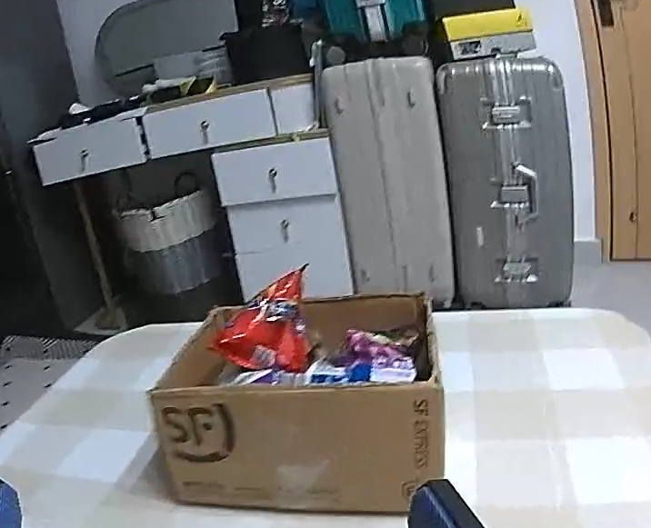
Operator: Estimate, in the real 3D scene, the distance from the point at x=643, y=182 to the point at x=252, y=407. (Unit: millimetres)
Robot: 2030 mm
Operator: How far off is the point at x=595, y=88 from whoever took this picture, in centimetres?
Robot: 182.3 cm
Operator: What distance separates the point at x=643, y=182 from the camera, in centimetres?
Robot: 188.6 cm
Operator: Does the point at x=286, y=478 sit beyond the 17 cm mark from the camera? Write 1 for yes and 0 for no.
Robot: 1
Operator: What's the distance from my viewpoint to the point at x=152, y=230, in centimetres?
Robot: 179.1 cm
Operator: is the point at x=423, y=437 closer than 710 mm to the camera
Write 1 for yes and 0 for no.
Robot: 1
